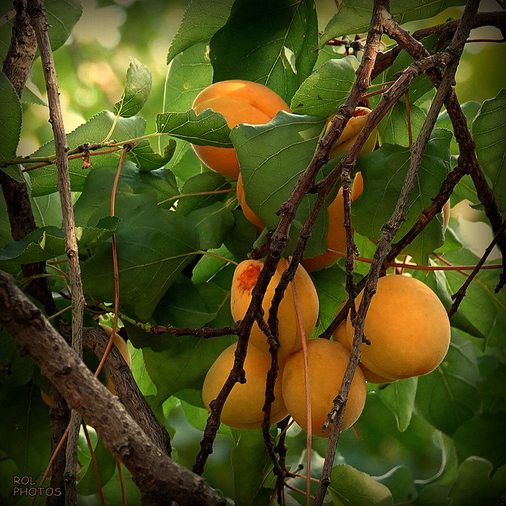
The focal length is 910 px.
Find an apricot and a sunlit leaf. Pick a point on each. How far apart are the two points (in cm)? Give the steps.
Apricot: at (403, 329), depth: about 39.5 cm
Sunlit leaf: at (280, 171), depth: about 40.9 cm
Difference in the image plane: about 8.8 cm
Depth difference = 40.9 - 39.5 = 1.4 cm
Distance = sqrt(difference in the image plane^2 + depth difference^2) = sqrt(8.8^2 + 1.4^2) = 8.9 cm
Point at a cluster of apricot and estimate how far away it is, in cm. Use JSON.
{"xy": [386, 323], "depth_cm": 39.6}
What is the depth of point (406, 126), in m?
0.476
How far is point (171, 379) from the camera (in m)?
0.464
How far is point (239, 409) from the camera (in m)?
0.411
